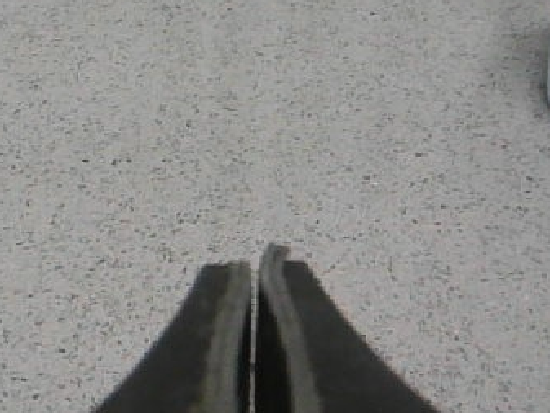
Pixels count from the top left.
Checking: how far is the point at (80, 345) from my camera right now, in mm? A rough figure will do. Reply in plain English.
The camera is separated from the point at (80, 345) by 323 millimeters.

Which has the larger depth value, the point at (208, 230) or the point at (353, 8)? Reply in plain English.
As for the point at (208, 230) and the point at (353, 8), the farther away is the point at (353, 8).

How far is the point at (53, 208) from where the picture was taken, in mm? A rough figure will do. Reply in plain English.
The distance from the camera to the point at (53, 208) comes out to 367 millimeters.

Would you say the point at (92, 351) lies more than 230 millimeters from where the camera is? Return a boolean.
true

Measure the straight-line distance from the point at (208, 230) to the point at (92, 351). In mm, please. A rough figure will do. Reply in plain English.
The distance from the point at (208, 230) to the point at (92, 351) is 75 millimeters.

Could you tell me how far apart the point at (126, 193) and the point at (376, 262) really are, in mm? A rough figure will do. Reply in plain English.
The distance from the point at (126, 193) to the point at (376, 262) is 119 millimeters.

